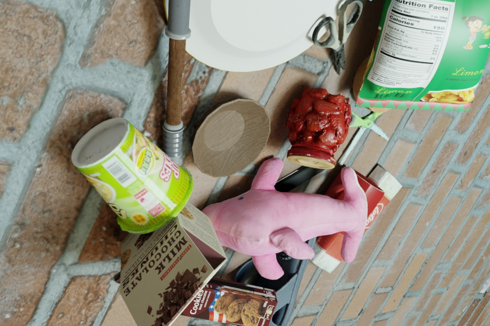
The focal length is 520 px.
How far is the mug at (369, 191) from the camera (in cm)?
88.4
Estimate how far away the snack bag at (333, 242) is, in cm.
98.1
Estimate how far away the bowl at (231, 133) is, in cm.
67.9
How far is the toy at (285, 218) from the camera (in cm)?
74.3
